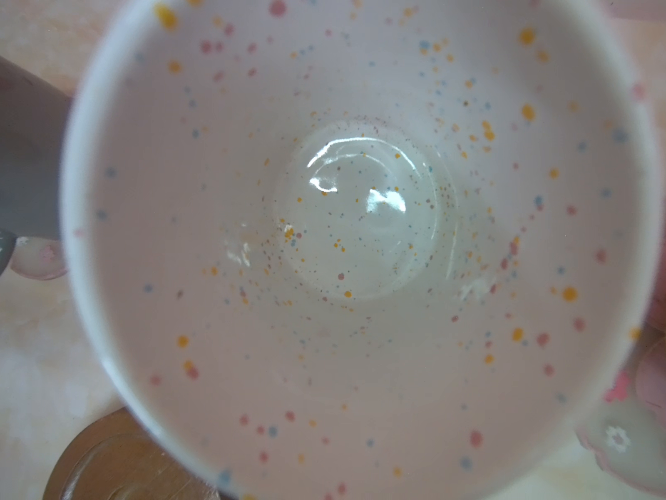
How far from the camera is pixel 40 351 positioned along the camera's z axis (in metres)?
0.19

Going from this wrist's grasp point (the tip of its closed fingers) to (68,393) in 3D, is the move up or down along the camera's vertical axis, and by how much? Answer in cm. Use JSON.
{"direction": "down", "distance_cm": 3.3}

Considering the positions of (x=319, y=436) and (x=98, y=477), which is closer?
(x=319, y=436)

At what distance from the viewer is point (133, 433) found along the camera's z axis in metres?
0.16

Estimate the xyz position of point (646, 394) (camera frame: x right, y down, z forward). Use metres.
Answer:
(0.136, 0.059, 0.113)

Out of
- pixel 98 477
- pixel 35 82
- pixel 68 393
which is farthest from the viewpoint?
pixel 68 393

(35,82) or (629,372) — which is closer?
(629,372)

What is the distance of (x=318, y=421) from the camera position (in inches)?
2.64

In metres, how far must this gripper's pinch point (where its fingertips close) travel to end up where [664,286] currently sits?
0.15

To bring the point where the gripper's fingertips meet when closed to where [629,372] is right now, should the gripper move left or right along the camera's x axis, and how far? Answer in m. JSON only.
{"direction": "right", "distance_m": 0.124}

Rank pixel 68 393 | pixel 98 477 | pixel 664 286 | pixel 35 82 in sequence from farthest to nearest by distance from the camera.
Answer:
pixel 68 393 > pixel 98 477 > pixel 35 82 > pixel 664 286

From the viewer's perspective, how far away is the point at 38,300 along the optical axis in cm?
19.6

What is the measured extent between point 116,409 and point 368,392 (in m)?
0.17

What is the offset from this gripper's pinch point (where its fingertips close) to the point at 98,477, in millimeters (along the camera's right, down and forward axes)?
(-130, 66, 68)

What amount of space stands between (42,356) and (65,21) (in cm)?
21.9

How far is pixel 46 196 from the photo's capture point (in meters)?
0.15

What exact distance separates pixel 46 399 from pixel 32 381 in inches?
0.59

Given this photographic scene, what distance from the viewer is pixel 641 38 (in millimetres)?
124

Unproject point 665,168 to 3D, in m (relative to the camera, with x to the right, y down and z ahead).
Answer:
(0.157, -0.036, 0.118)

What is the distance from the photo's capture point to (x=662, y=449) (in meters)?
0.11

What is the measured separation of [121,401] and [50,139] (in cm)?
13.4

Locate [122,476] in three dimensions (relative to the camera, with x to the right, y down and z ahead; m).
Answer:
(-0.109, 0.111, 0.161)

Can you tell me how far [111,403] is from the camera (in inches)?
6.95

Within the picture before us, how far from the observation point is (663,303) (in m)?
0.11

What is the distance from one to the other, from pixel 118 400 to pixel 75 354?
40mm

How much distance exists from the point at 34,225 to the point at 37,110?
0.178 ft
